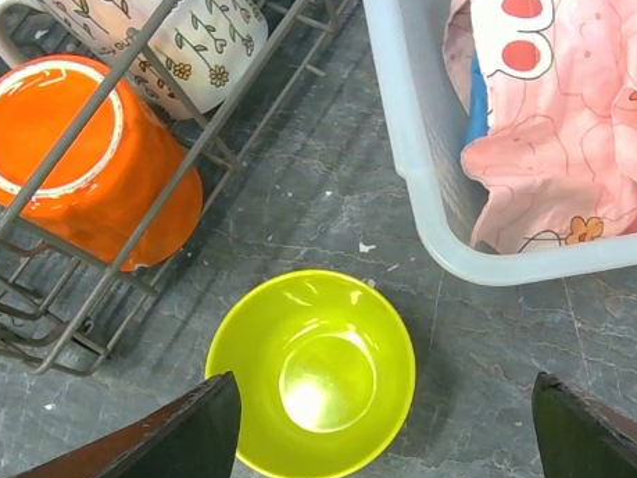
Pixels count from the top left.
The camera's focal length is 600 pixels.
* **the lime-green bowl seen at (312, 375) sideways correction:** Left by 4.5 cm
* **estimated depth of the lime-green bowl seen at (312, 375):** 35.9 cm
